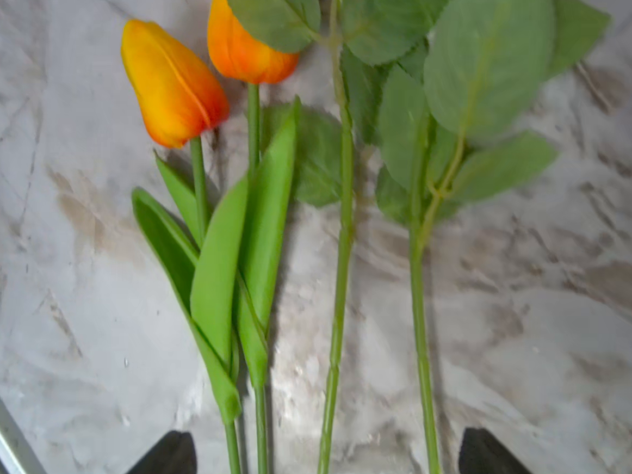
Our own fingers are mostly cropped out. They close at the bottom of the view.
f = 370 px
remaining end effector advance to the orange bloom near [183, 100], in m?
0.084 m

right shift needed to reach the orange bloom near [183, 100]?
No

